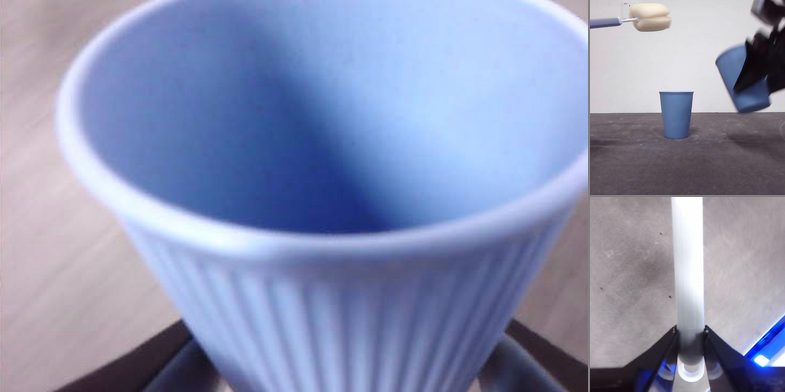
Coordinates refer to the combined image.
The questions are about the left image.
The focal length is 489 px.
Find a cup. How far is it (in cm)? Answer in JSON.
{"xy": [354, 240], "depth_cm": 5.3}
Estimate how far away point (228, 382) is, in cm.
9.4
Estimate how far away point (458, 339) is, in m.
0.071
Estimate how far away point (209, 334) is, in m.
0.076
